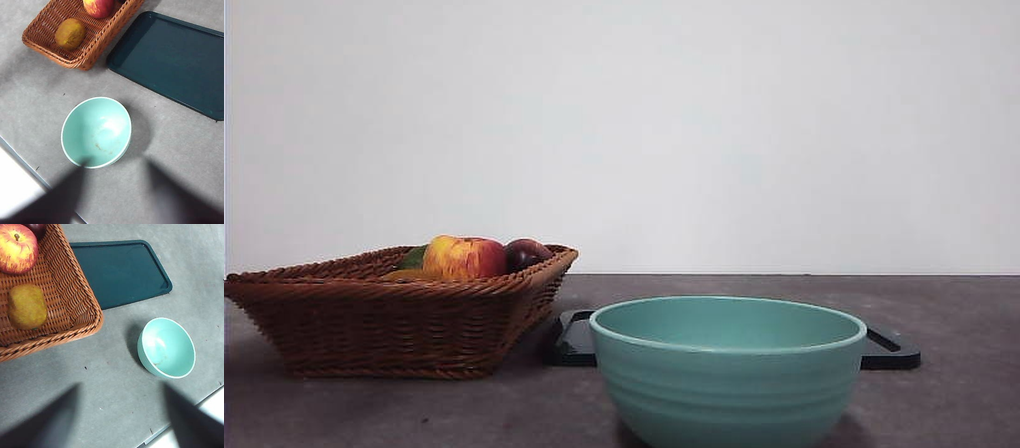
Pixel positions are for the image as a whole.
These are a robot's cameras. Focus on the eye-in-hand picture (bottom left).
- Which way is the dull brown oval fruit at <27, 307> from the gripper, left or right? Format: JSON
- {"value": "left"}
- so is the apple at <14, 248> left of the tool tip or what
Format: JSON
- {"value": true}
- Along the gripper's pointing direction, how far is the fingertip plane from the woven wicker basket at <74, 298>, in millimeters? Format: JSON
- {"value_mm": 263}
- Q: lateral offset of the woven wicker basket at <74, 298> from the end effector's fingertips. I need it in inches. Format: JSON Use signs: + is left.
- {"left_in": 3.3}
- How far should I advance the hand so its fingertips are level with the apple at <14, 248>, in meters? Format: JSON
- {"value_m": 0.228}
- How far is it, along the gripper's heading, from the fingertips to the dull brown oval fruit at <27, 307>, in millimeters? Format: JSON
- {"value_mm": 192}
